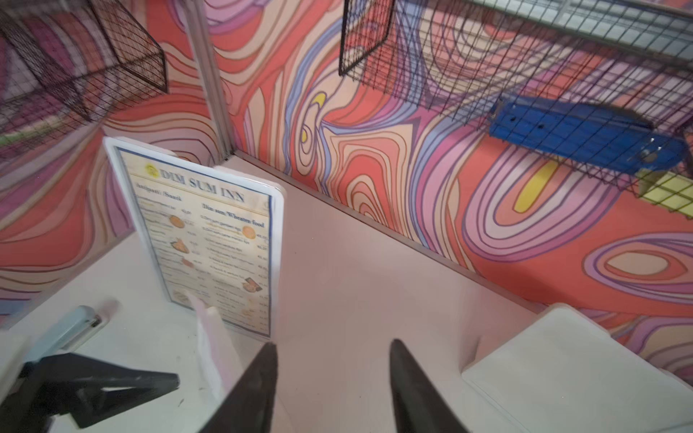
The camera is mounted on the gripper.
The gap from the gripper tips to the empty white upright holder @ (x=580, y=375) is around 0.426 meters.
